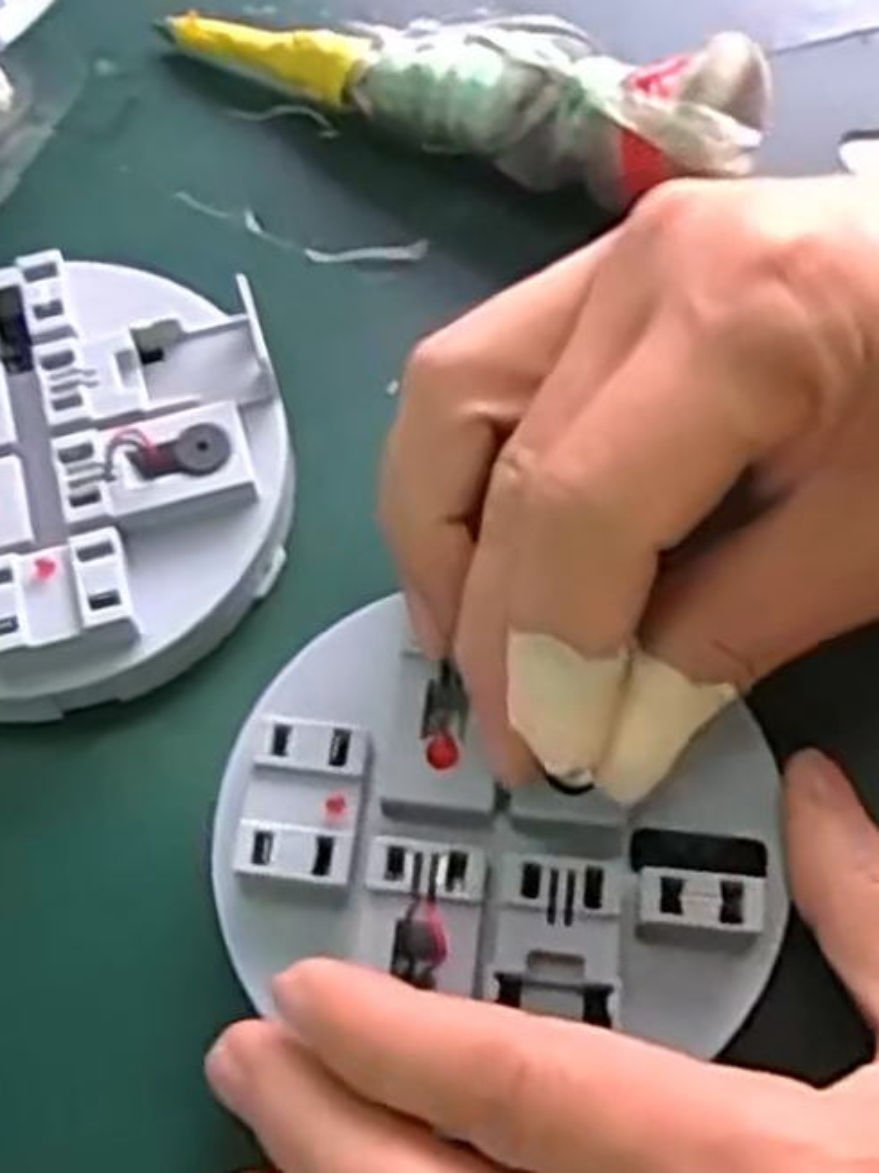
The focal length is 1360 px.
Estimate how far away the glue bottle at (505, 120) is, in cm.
32.4
